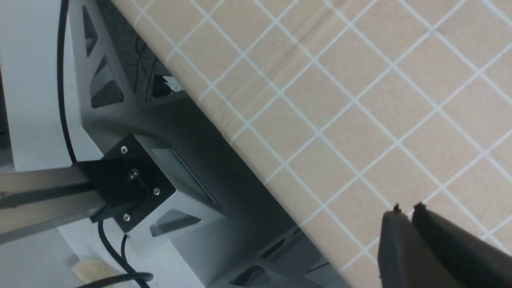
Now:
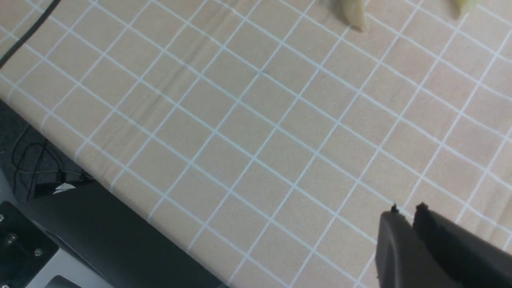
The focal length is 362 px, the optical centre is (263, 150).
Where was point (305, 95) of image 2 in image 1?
[488, 72]
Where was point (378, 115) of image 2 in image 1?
out of view
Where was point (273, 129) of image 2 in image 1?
[431, 111]
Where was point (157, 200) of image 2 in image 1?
[276, 166]
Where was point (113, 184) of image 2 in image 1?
[233, 138]
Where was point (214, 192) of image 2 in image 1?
[340, 173]
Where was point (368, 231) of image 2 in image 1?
out of view
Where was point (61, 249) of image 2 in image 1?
[177, 190]
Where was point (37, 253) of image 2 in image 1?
[155, 192]
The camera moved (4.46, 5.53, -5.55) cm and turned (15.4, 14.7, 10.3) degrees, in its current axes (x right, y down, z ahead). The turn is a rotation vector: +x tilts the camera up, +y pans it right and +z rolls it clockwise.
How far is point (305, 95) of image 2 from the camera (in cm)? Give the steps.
Same point in image 1: (488, 72)
Lens distortion: small
Corrected for the turn = (488, 72) rotated by (-15.4, -14.7, -10.3) degrees = (364, 148)
Disparity in x = 364 - 305 = 59 px
Pixels from centre = 364 - 263 = 101 px
Depth = (focal length × move right - pixels from centre × move ahead) / disparity = (362 × 4.46 - 101 × (-5.55)) / 59 = (1614.52 - (-560.55)) / 59 = 2175.07 / 59 = 36.9 cm
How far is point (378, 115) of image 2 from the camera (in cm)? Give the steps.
Same point in image 1: out of view, so can't triangulate
Estimated depth ≈ 37.0 cm
